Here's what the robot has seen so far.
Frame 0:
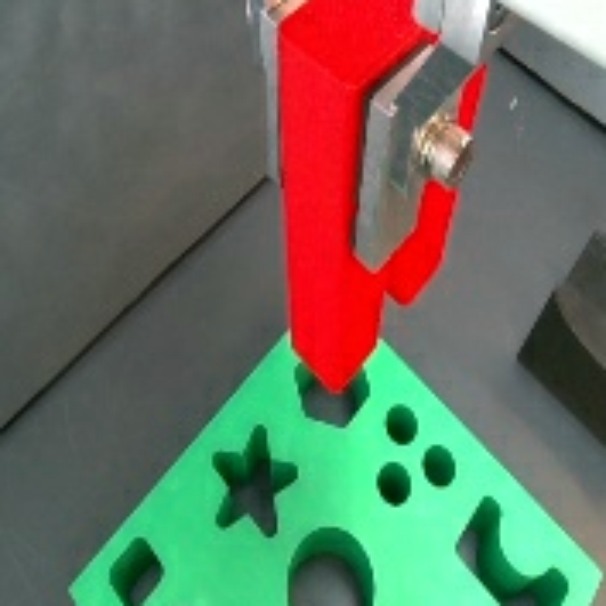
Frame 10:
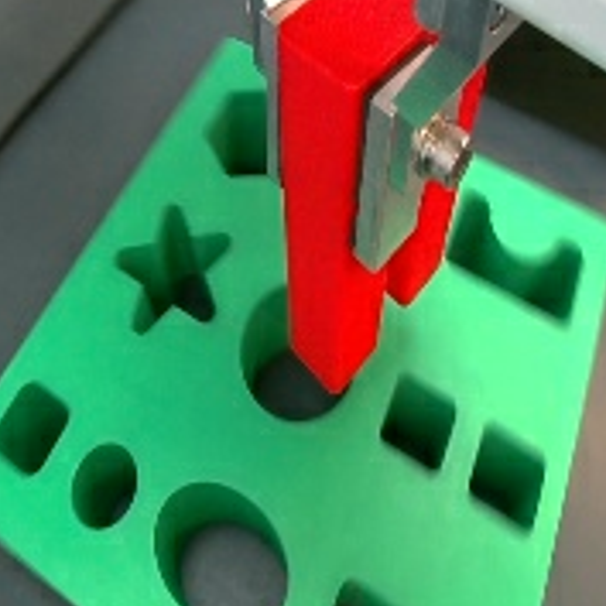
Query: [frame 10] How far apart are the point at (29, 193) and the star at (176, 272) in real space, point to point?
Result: roughly 11.6 cm
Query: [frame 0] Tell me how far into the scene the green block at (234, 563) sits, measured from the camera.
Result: roughly 32.5 cm
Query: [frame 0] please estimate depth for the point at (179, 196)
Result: roughly 46.6 cm
